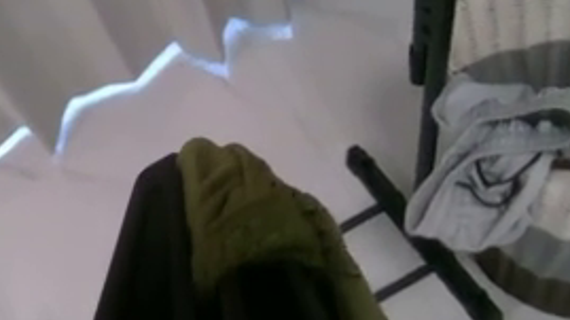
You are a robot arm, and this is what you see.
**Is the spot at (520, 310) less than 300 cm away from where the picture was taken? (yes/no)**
Yes.

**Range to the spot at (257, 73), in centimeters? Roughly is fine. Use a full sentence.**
From the lens, the spot at (257, 73) is about 153 cm away.

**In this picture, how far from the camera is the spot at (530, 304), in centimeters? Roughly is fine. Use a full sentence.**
The spot at (530, 304) sits 121 cm from the camera.

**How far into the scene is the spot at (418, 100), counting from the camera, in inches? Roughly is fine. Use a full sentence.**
The range from the camera to the spot at (418, 100) is 57 in.

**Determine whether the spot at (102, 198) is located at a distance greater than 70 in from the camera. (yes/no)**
No.

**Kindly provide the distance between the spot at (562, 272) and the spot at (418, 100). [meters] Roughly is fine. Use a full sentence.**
The spot at (418, 100) lies at a distance from the spot at (562, 272) of about 0.50 m.

